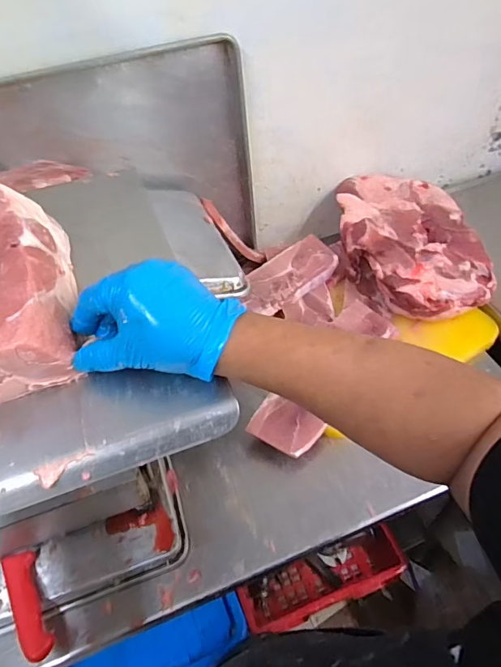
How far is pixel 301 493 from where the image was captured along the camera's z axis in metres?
0.693

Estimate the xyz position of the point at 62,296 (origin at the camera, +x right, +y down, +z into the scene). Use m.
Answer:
(-0.163, -0.032, 0.405)

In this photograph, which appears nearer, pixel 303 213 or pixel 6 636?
pixel 6 636

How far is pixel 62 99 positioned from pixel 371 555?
117.5cm

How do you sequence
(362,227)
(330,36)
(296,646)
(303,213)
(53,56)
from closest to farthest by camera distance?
(296,646)
(53,56)
(330,36)
(362,227)
(303,213)

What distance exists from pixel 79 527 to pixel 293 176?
28.55 inches

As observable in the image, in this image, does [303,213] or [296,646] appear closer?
[296,646]

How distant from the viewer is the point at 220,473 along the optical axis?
72.5 centimetres

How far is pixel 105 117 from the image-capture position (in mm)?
740

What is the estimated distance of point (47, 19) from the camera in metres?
0.651

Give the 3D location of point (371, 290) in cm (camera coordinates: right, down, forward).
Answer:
(23.1, -8.2, 88.8)

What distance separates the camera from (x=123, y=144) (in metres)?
0.779

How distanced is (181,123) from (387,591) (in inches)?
50.44

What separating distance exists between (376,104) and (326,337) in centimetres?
69.2

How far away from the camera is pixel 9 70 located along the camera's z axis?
649 mm

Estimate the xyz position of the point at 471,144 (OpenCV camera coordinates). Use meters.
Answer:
(0.497, -0.426, 1.050)

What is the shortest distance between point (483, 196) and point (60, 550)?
114.1 centimetres

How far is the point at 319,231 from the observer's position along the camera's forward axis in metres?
1.083

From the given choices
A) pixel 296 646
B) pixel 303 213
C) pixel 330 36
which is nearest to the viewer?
pixel 296 646

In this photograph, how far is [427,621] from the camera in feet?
4.155

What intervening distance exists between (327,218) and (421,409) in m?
0.795

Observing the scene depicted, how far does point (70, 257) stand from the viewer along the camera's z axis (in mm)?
494

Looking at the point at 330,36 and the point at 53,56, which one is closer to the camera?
the point at 53,56
